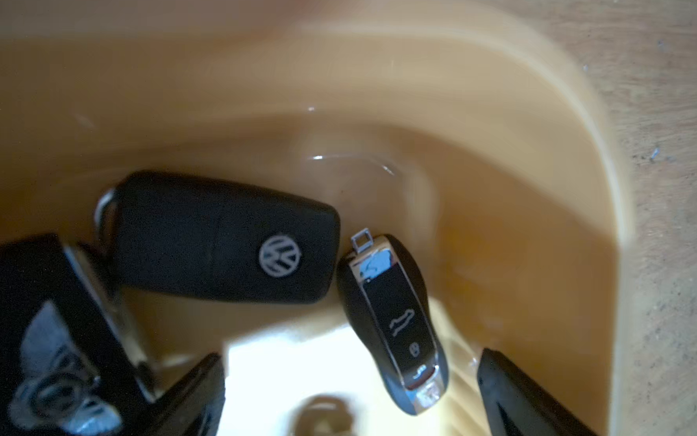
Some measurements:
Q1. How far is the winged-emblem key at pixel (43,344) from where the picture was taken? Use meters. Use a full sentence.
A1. In this image, the depth of the winged-emblem key at pixel (43,344) is roughly 0.07 m.

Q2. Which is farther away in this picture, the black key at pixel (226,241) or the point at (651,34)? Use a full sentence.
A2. Of the pair the black key at pixel (226,241) and the point at (651,34), the one farther out is the point at (651,34).

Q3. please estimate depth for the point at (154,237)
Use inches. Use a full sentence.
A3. From where the picture was taken, the point at (154,237) is about 3 in away.

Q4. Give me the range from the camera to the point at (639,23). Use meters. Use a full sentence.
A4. From the lens, the point at (639,23) is about 0.14 m away.

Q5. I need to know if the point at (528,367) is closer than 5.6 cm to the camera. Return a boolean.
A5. false

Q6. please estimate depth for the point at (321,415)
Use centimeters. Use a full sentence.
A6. From the lens, the point at (321,415) is about 11 cm away.

